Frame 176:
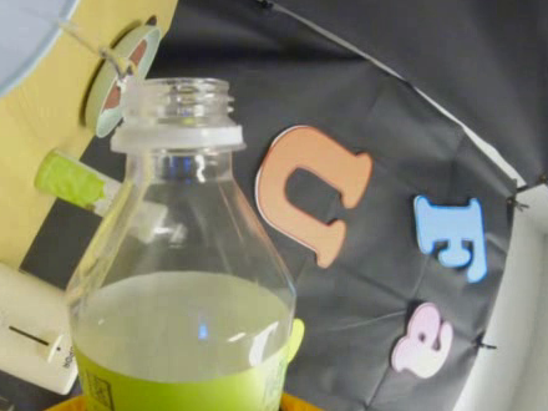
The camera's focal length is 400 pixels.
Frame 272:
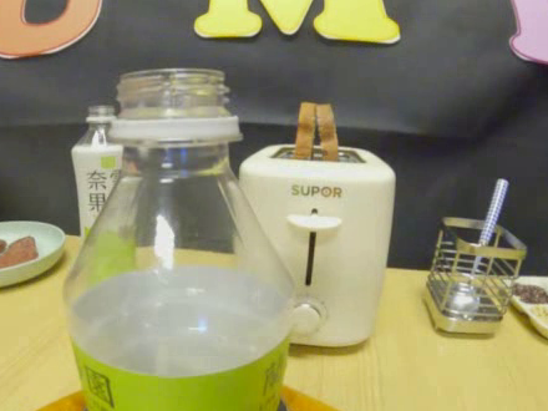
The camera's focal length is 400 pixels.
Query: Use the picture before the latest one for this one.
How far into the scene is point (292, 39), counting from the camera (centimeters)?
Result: Roughly 96.4 cm from the viewpoint.
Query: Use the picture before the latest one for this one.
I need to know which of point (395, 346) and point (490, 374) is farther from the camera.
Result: Point (490, 374) is more distant.
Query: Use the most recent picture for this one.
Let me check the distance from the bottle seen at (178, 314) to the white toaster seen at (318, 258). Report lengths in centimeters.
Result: It's about 21.6 cm.
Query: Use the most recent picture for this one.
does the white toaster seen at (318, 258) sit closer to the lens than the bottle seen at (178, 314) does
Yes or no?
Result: No
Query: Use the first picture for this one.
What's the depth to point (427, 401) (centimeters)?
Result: 106.3 cm or so.
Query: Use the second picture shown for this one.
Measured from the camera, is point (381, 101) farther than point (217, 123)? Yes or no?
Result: Yes
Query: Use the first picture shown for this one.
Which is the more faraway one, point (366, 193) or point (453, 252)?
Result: Point (453, 252) is further.
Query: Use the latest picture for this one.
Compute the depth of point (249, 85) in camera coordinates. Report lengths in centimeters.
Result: It's roughly 57.4 cm from the lens.
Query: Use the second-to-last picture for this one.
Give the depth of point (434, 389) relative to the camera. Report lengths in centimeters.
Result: The depth is 108.1 cm.
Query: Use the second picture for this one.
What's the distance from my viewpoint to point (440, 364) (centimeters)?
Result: 30.9 cm, roughly.
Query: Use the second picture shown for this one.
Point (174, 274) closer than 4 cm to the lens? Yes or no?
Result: No
